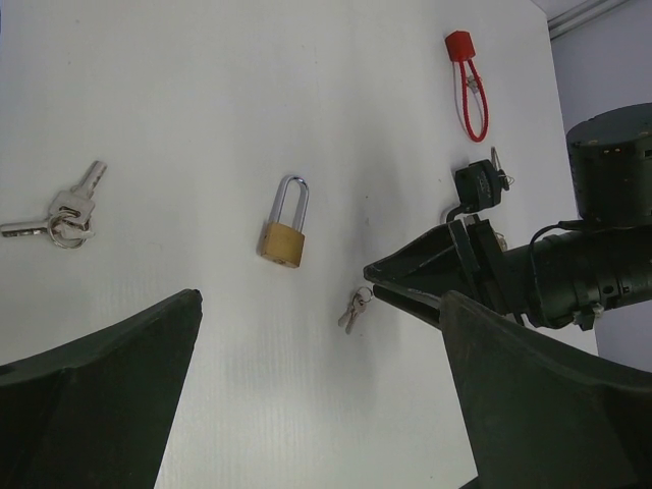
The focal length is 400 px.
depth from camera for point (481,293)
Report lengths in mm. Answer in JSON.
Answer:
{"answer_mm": 265}
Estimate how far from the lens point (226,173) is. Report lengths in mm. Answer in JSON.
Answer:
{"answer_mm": 280}
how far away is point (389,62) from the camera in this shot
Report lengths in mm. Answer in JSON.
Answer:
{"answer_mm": 417}
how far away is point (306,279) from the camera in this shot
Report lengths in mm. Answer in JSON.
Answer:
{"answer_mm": 310}
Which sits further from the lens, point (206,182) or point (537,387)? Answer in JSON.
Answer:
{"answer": "point (206,182)"}
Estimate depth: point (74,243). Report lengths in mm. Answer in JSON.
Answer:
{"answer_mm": 216}
